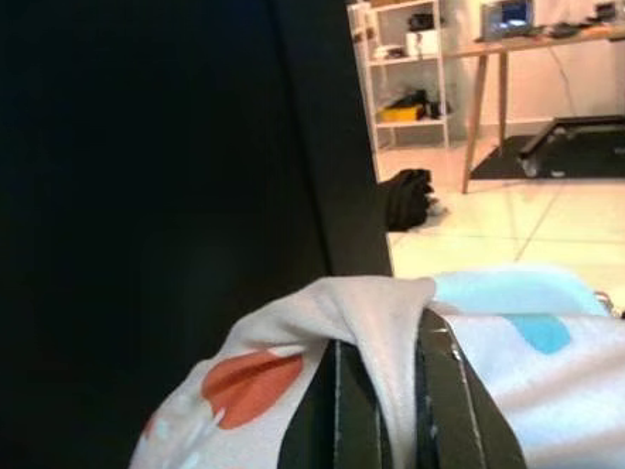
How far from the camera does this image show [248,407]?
0.440 feet

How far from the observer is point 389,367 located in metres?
0.082

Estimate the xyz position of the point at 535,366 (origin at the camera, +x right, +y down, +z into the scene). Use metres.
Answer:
(0.044, 0.026, 0.113)

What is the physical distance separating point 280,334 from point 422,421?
58 millimetres

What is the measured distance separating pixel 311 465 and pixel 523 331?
0.223 feet

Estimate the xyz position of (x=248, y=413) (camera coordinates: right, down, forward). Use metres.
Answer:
(-0.015, 0.041, 0.133)

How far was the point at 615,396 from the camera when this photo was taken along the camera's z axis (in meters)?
0.102

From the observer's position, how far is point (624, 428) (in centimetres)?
9.7

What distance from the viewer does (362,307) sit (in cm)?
9.9

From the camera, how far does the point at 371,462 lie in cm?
7.0

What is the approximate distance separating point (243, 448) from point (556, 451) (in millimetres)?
67

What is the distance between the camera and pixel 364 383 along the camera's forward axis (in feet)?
0.265

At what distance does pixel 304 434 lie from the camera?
75mm

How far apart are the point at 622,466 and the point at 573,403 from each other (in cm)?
1.5

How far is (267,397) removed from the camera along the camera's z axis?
131 millimetres

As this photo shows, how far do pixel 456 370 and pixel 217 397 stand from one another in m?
0.085

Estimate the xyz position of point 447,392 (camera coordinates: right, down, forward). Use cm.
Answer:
(1.8, 2.1, 7.7)
